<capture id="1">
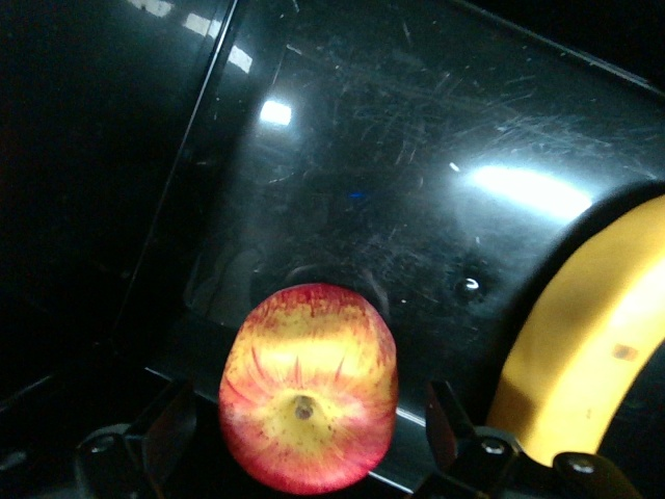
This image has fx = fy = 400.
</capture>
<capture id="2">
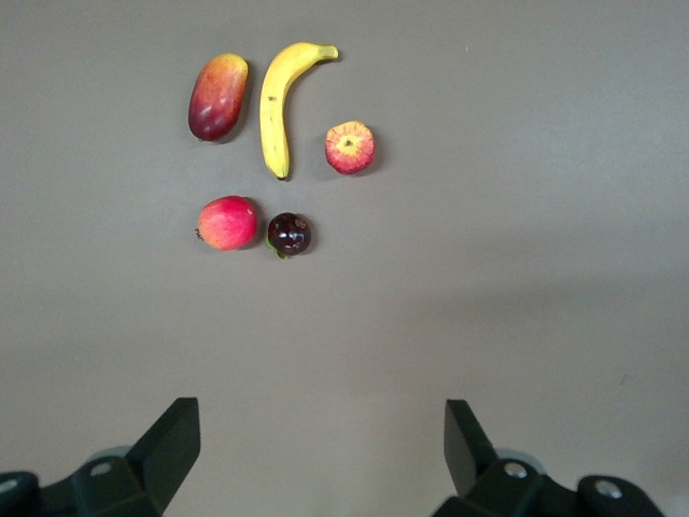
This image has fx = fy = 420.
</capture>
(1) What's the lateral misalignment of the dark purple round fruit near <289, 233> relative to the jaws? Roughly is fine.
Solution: 7 cm left, roughly.
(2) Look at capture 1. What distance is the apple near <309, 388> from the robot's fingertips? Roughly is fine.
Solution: I'd put it at 4 cm.
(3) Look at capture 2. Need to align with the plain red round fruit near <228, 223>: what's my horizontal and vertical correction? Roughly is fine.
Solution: Translate 15 cm left and 8 cm up.
